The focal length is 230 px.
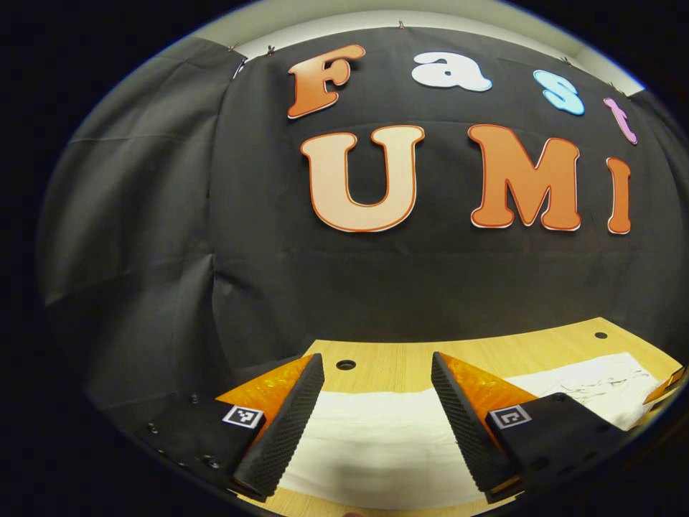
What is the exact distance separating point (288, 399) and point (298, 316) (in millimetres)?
622

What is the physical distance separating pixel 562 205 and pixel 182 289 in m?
1.087

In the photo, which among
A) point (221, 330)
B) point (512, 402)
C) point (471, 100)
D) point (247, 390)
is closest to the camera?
point (512, 402)

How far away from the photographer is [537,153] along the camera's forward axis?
0.410 meters

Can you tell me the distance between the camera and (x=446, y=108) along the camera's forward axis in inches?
18.41

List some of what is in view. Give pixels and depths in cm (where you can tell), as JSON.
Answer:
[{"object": "table", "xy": [535, 345], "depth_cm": 43.0}, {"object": "trousers", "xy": [372, 446]}]

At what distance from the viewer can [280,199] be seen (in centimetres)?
63.7

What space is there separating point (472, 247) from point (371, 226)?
26.9 cm

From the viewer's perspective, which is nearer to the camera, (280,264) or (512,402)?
(512,402)

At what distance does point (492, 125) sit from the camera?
16.97 inches

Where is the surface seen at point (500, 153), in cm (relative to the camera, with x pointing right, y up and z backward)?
(39.8, 32.4, -44.2)

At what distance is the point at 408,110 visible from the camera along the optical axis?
19.81 inches

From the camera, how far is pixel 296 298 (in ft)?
2.219

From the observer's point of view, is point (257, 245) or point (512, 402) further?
point (257, 245)

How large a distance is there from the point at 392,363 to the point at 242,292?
19.82 inches

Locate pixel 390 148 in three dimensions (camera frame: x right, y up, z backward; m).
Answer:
(0.112, 0.331, -0.532)

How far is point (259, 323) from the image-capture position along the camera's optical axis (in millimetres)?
689

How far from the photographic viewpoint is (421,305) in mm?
590
